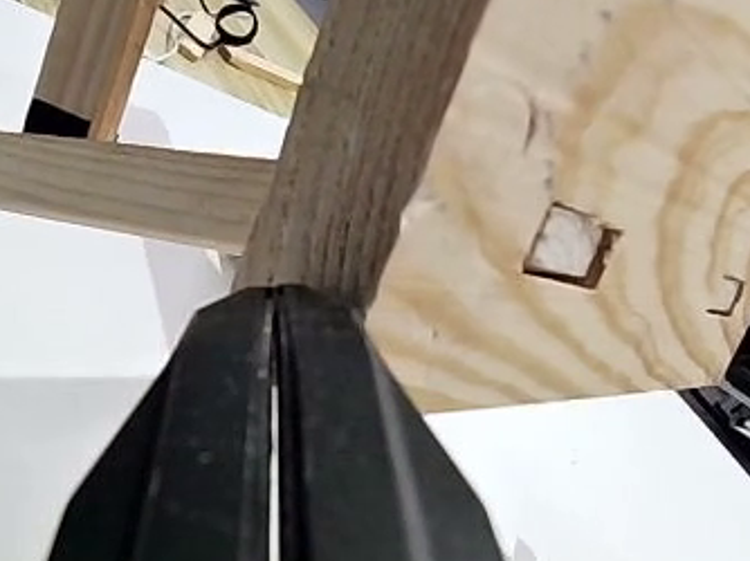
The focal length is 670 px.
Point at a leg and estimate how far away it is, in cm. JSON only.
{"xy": [432, 3], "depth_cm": 9.0}
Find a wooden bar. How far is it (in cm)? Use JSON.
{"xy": [14, 176], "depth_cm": 15.3}
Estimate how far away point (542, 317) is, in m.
0.12
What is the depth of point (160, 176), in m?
0.13
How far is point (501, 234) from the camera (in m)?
0.10
